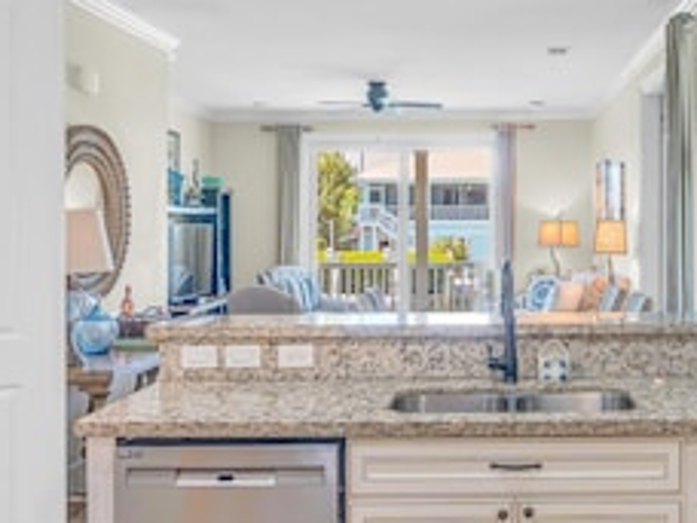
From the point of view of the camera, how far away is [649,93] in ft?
22.4

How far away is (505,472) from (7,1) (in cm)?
246

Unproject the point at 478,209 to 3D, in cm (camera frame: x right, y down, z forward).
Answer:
(143, -56, 1068)

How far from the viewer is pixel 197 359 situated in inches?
128

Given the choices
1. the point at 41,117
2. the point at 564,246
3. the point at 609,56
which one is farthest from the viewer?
the point at 564,246

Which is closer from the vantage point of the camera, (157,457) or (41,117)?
(157,457)

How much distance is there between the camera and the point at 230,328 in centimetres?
325

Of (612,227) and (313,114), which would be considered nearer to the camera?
(612,227)

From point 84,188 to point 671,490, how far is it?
4.21m

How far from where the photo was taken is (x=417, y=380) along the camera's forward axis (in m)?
3.14

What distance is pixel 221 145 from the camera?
432 inches

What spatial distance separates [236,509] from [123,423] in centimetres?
35

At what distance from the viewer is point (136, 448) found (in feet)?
8.55

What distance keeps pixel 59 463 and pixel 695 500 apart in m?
2.36

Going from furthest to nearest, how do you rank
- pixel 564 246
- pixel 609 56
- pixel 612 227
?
pixel 564 246
pixel 612 227
pixel 609 56

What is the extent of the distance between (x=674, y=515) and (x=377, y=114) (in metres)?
8.38

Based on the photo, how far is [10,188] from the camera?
12.2 ft

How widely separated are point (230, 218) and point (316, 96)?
2.04 meters

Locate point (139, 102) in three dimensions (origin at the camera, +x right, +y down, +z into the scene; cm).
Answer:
(-125, -99, 651)

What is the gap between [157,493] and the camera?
8.51 ft

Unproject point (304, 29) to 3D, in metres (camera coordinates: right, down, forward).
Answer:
(-0.24, -1.46, 6.37)

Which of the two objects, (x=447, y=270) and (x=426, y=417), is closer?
(x=426, y=417)

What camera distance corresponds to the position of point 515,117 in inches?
410
